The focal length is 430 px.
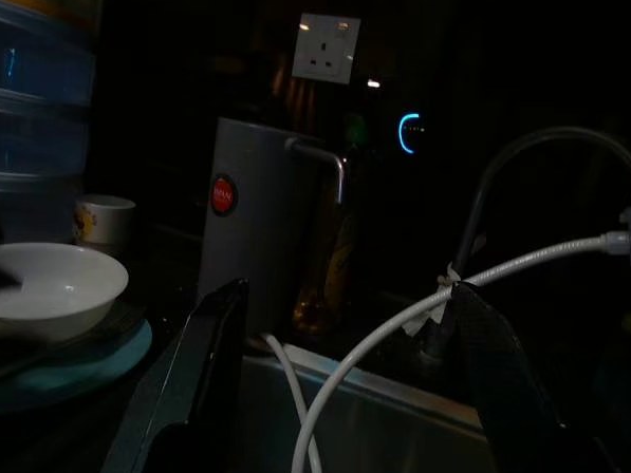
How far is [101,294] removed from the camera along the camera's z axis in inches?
16.59

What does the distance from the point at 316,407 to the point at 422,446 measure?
156 millimetres

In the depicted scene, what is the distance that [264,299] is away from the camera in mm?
491

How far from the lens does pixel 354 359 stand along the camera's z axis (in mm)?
382

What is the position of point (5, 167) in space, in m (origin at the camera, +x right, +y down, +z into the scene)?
(-0.381, -0.085, 0.525)

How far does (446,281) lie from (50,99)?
54.5 centimetres

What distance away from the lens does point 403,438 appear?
45.3cm

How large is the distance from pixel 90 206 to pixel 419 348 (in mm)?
481

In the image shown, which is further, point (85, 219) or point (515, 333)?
point (85, 219)

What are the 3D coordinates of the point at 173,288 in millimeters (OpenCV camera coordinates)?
(-186, 68, 565)

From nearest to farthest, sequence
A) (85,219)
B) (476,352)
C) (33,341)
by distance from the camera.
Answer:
(476,352) → (33,341) → (85,219)

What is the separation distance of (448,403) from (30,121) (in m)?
0.599

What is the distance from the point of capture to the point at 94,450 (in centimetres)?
34.3

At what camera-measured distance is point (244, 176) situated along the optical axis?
446 millimetres

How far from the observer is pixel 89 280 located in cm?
44.1

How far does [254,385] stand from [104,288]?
0.194m

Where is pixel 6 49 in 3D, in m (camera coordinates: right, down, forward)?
(-0.357, -0.217, 0.492)

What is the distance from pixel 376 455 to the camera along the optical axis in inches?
18.10

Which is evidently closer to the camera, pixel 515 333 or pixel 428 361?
pixel 515 333

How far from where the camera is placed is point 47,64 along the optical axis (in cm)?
53.4

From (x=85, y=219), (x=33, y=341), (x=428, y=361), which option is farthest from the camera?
(x=85, y=219)

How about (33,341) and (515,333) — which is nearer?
(515,333)

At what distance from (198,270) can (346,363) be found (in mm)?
329
